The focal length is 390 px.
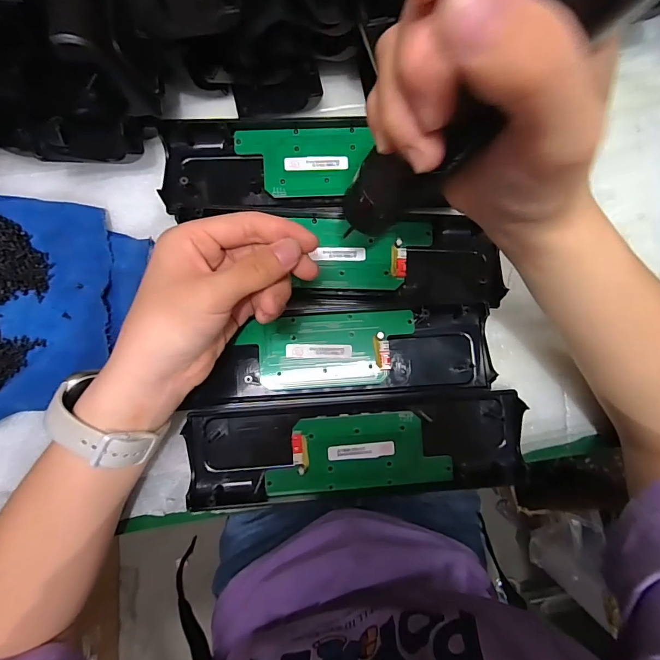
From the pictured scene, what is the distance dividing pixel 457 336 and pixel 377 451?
10.8 cm

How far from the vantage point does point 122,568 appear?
3.412 feet

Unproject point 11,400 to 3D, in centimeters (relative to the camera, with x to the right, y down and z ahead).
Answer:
(-22.9, 5.1, 28.7)

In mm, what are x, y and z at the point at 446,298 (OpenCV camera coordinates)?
(92, -24, 306)

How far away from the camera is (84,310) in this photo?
29.9cm

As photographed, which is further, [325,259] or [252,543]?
[252,543]

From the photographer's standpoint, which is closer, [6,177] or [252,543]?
[6,177]

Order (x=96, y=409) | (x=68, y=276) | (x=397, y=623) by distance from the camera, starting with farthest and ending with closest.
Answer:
(x=68, y=276)
(x=397, y=623)
(x=96, y=409)

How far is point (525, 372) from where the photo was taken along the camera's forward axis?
302 millimetres

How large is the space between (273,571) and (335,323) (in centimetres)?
27.7

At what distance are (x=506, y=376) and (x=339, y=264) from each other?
0.158 m

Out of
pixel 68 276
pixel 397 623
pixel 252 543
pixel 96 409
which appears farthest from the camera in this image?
pixel 252 543

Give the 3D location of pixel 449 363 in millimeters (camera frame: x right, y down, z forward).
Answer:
(93, 26, 298)

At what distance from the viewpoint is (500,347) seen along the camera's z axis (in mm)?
304

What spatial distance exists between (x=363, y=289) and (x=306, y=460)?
0.135 m

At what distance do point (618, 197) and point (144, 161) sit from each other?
15.09 inches

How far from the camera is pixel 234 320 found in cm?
25.5

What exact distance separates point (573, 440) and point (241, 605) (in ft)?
1.171

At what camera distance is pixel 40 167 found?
1.038ft

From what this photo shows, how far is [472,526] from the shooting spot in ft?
1.521

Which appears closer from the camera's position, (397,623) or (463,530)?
(397,623)

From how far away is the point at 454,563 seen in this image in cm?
40.0

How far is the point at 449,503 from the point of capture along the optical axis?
45.1cm
